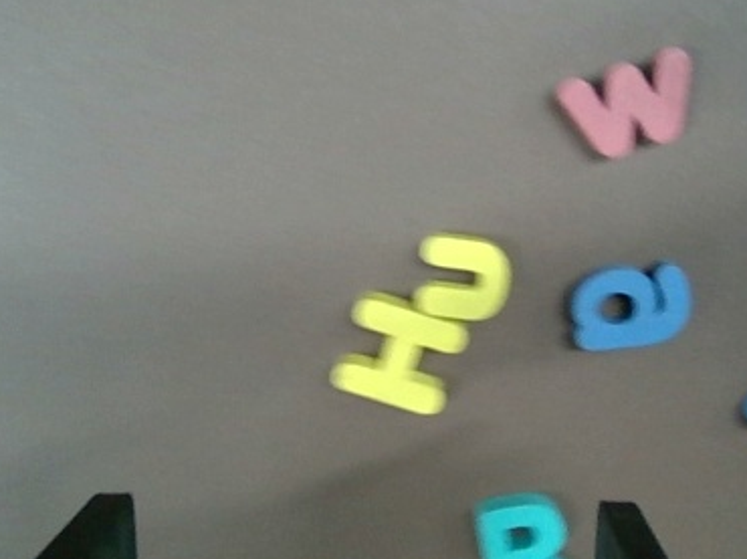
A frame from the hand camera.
Q: Gripper aimed at the yellow hooked letter at column 487, row 277, within 4 cm?
A. Yes
B. No
A: B
Q: How far does the hand need to go straight ahead to be even with the yellow hooked letter at column 487, row 277?
A. 11.2 cm
B. 6.2 cm
A: B
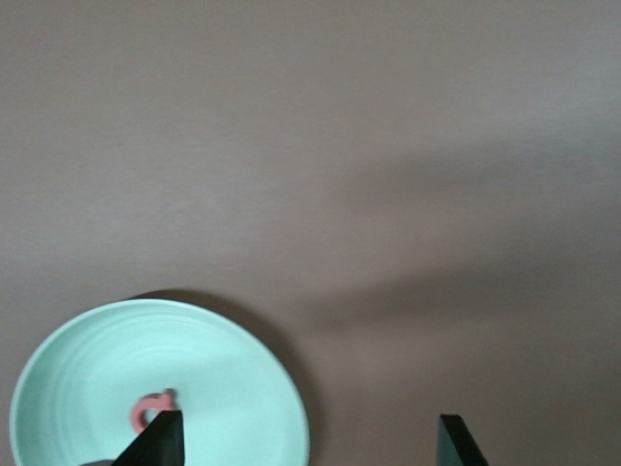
Q: How far does the hand need to go straight ahead to be even with the pale mint green plate at column 236, row 414?
A. 23.5 cm
B. 8.5 cm
C. 5.1 cm
D. 14.1 cm
A: D
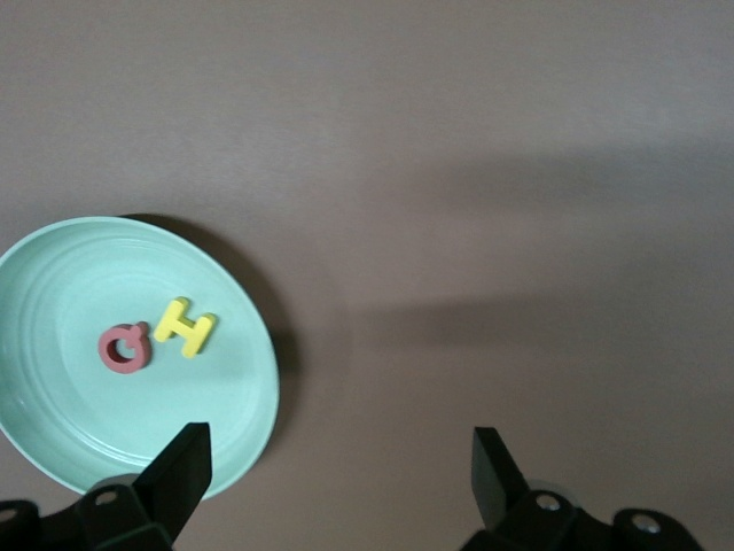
Q: How far does the hand need to go straight ahead to be even with the mint plate at column 246, row 443?
A. 21.8 cm
B. 12.4 cm
A: B
